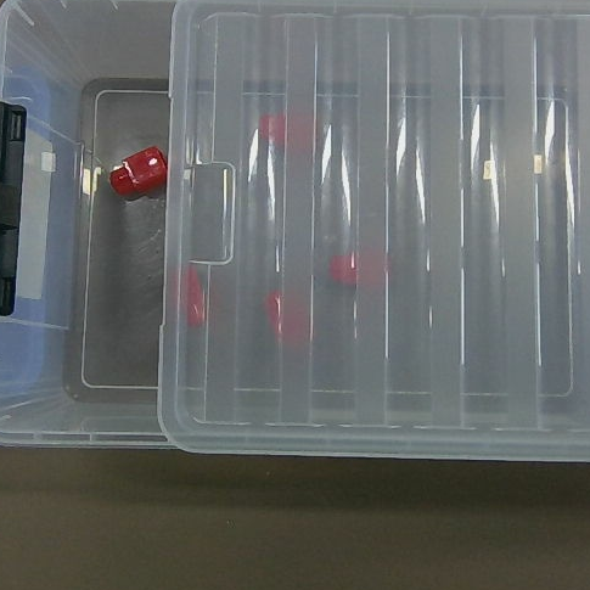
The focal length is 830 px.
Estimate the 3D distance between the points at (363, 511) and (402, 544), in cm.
4.9
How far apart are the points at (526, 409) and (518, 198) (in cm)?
17.0
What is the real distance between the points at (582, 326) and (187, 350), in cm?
32.0
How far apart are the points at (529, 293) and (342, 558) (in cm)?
33.8
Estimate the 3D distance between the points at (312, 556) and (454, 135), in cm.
43.4
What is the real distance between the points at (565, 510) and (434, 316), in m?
0.299
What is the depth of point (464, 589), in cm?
81.7
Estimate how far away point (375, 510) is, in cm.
83.1
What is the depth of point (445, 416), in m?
0.665
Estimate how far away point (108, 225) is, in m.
0.856
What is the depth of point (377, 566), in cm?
81.8
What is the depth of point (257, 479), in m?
0.836
